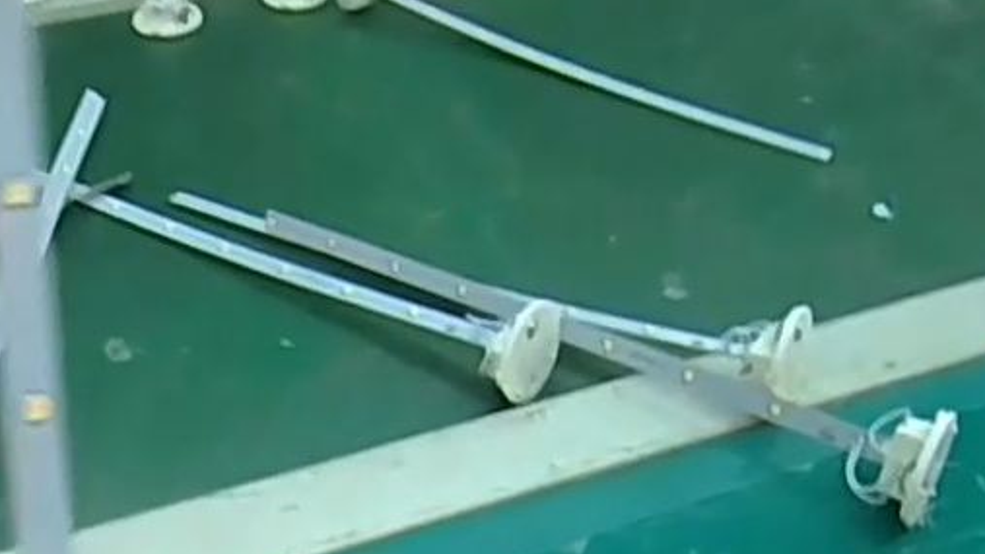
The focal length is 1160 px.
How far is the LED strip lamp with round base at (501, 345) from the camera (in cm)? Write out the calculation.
Edge pixels: (73, 195), (557, 321)
Physical span ≈ 20.9 cm
Apparent span = √((557 - 73)² + (321 - 195)²) = 500 px
Depth = focal length × physical span / apparent span = 1160 × 20.9 / 500 = 48.5 cm
